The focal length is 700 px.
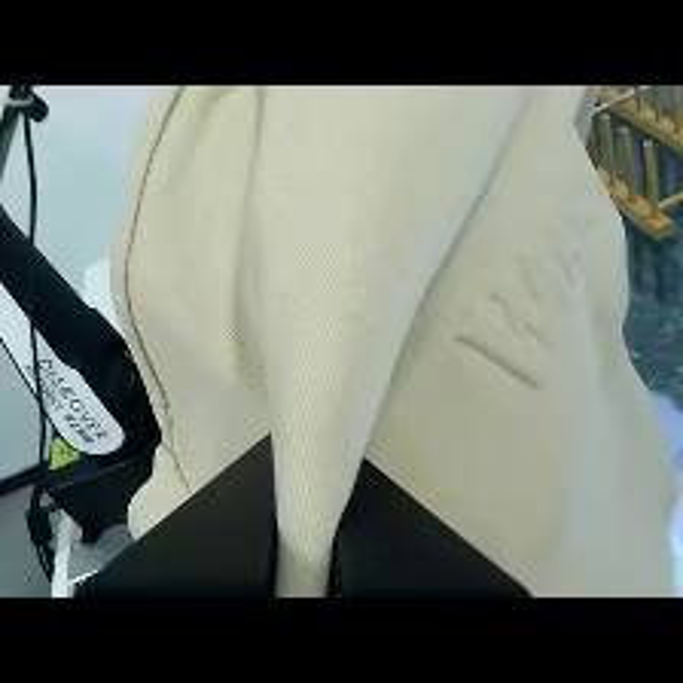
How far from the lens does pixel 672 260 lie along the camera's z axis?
2.184 ft

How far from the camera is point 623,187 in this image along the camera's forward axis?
76.5cm

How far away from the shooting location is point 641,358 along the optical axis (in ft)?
1.955

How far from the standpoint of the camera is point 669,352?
0.595 m

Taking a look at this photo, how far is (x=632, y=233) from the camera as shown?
709mm

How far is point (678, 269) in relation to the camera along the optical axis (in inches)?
25.81

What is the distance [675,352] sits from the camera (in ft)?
1.946
